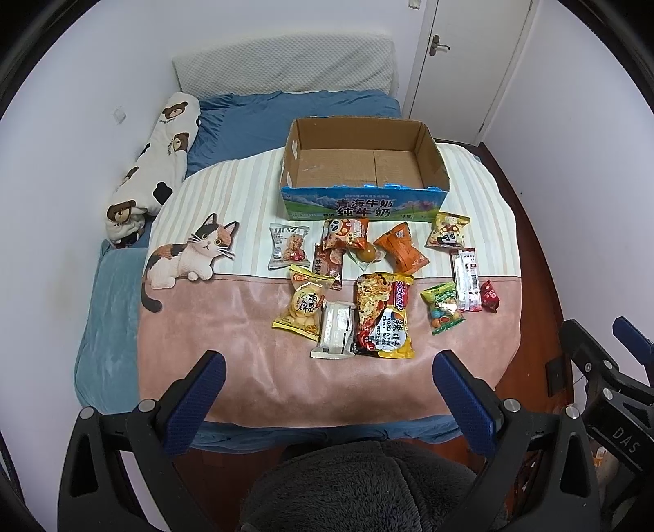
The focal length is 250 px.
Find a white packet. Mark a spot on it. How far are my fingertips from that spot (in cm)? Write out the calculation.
Where the fingertips would meet: at (328, 350), depth: about 13.1 cm
White packet: at (336, 334), depth: about 40.9 cm
Ahead = object depth - fingertip depth = 40.9 - 13.1 = 27.8 cm
Right of the fingertips: about 1.2 cm
Down from the fingertips: about 4.8 cm
Straight-line distance = sqrt(ahead^2 + right^2 + down^2) = sqrt(27.8^2 + 1.2^2 + 4.8^2) = 28.2 cm
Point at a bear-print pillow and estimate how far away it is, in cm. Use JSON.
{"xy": [160, 160], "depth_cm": 62.7}
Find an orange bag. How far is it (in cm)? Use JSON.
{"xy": [401, 248], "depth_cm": 42.6}
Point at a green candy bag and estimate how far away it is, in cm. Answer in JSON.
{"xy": [442, 302], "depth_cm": 41.7}
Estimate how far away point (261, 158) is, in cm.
53.4
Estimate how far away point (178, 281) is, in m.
0.442
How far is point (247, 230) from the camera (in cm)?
47.5
